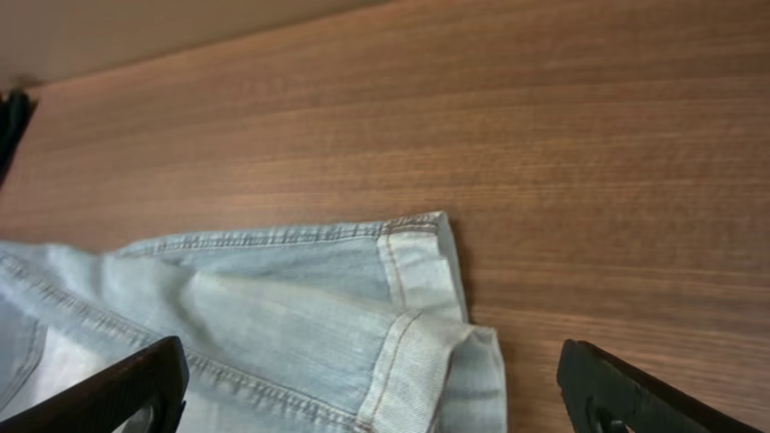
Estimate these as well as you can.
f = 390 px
Suppose you drive the end effector forward by 0.05 m. Would you still come up short of the denim at [314, 312]? Return a boolean. Answer: True
Looking at the image, does the denim at [314, 312] sit to the right of the end effector? Return a boolean. Answer: False
